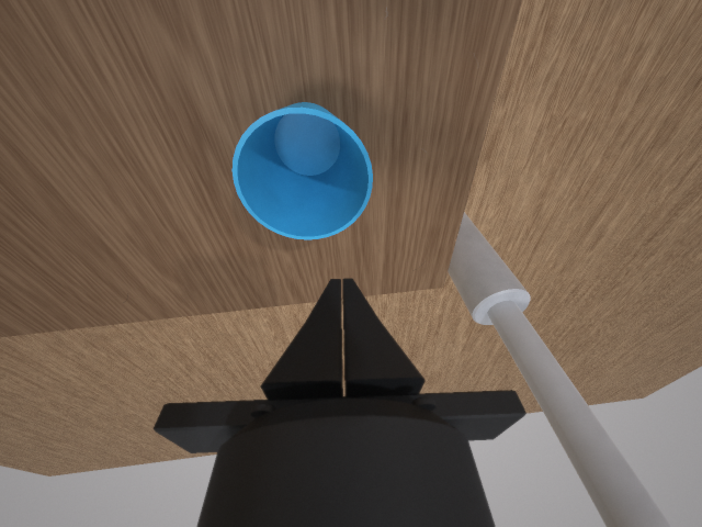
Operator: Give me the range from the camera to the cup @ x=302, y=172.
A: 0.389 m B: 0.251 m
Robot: B
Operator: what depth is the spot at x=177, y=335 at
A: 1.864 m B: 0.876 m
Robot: A
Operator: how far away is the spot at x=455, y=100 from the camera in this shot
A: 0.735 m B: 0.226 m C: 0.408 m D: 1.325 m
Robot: B
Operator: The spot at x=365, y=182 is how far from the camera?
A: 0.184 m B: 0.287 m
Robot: A
